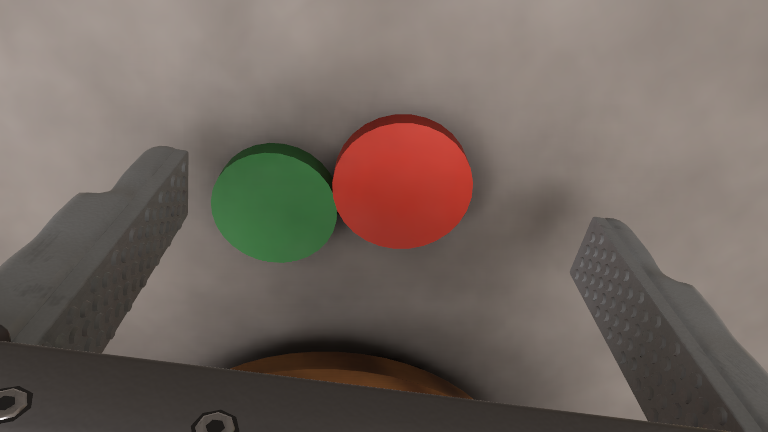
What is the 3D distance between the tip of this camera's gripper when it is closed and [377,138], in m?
0.03

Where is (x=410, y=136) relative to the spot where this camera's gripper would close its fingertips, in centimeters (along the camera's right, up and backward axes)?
(0.6, 2.3, -1.0)

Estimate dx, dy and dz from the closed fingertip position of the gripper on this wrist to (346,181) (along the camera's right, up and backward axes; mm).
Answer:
(-14, 10, -17)

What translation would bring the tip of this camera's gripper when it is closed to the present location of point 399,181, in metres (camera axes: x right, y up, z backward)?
(0.003, 0.010, -0.017)

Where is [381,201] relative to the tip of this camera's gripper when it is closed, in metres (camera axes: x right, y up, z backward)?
(-0.003, 0.004, -0.021)

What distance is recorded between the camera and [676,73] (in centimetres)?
16.2

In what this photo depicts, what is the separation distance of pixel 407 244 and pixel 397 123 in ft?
0.14

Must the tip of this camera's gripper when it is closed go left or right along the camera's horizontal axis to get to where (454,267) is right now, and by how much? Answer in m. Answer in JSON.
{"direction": "right", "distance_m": 0.023}

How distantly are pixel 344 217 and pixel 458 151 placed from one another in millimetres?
42

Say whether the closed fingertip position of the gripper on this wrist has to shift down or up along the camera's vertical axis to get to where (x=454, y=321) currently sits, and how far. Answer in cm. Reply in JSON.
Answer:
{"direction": "down", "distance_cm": 4.0}

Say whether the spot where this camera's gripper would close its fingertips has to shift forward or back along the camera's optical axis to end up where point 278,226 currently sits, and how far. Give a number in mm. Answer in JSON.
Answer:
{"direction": "forward", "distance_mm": 25}

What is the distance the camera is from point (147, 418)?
0.185 feet

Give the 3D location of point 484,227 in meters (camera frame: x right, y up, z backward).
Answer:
(0.034, -0.004, -0.188)

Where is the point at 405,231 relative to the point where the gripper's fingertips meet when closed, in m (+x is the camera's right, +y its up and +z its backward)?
(0.005, -0.005, -0.026)

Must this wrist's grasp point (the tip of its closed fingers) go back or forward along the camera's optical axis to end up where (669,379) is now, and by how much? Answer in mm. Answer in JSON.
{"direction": "back", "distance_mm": 42}

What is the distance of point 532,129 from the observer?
0.17 metres

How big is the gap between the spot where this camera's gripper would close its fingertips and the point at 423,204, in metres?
0.02

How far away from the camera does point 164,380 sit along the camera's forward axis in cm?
6.1

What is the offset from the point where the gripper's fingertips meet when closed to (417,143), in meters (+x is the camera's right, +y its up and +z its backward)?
(0.008, 0.021, -0.011)

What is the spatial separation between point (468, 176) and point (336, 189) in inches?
1.62
